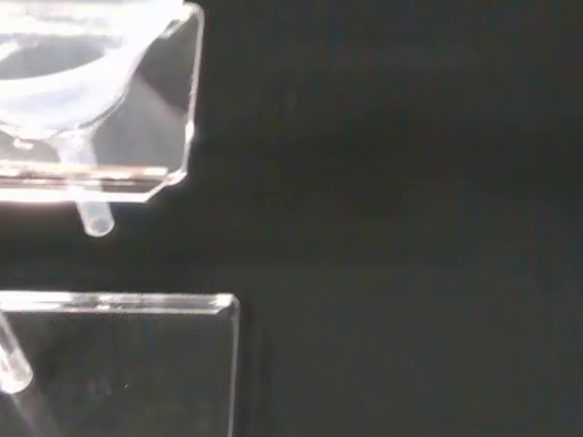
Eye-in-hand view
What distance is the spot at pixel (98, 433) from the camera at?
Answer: 40.6 centimetres.
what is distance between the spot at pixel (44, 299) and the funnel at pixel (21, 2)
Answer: 20.4 centimetres.
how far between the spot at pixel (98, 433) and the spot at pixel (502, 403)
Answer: 18.2 centimetres.
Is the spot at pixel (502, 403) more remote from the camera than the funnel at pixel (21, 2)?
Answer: Yes.
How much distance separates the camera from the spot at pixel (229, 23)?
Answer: 58.9 centimetres.
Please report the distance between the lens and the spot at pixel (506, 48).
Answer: 57.3 centimetres.
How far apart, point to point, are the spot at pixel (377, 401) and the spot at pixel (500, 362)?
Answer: 6.3 centimetres.
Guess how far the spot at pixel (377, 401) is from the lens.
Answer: 41.5 centimetres.
